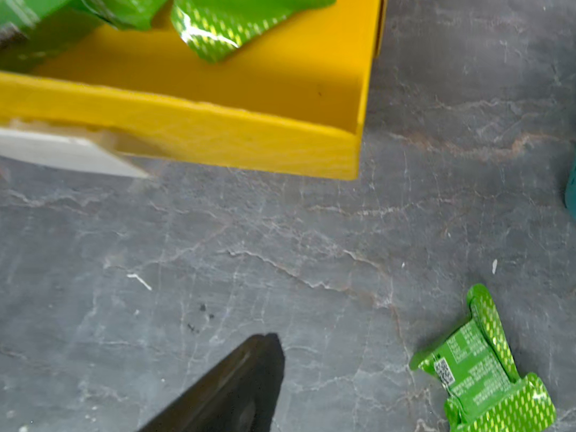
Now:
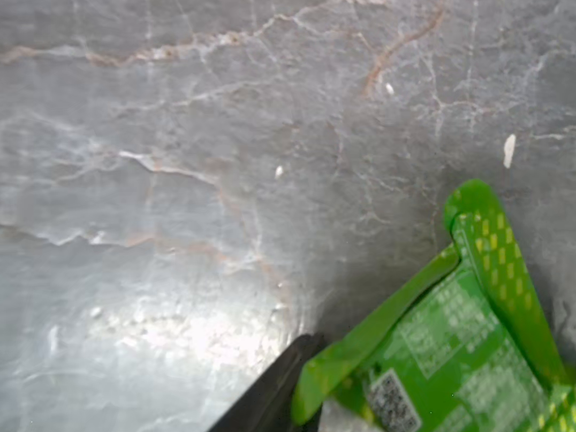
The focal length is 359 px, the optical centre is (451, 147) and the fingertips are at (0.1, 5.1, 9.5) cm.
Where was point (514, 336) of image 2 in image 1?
[495, 352]
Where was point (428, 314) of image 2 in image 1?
[458, 337]
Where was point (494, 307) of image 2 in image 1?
[486, 338]
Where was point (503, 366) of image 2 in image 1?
[488, 364]
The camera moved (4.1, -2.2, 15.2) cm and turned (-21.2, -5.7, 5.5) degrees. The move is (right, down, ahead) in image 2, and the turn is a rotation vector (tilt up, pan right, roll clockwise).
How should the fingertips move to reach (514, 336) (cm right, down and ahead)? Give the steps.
Match in image 1: (495, 352)
Lens distortion: small, but non-square pixels can throw off triangulation
Estimated depth ≈ 9.0 cm
Right of the camera ≈ 1.6 cm
Down from the camera ≈ 4.4 cm
Offset = (right, down, depth) − fingertips = (1.6, 4.4, 9.0) − (0.1, 5.1, 9.5) = (1.5, -0.7, -0.5) cm
Between the fingers? yes
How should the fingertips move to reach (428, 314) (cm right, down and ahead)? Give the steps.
Match in image 1: (458, 337)
Lens distortion: small, but non-square pixels can throw off triangulation
Estimated depth ≈ 8.5 cm
Right of the camera ≈ -0.5 cm
Down from the camera ≈ 3.7 cm
Offset = (right, down, depth) − fingertips = (-0.5, 3.7, 8.5) − (0.1, 5.1, 9.5) = (-0.6, -1.4, -1.0) cm
Between the fingers? maybe
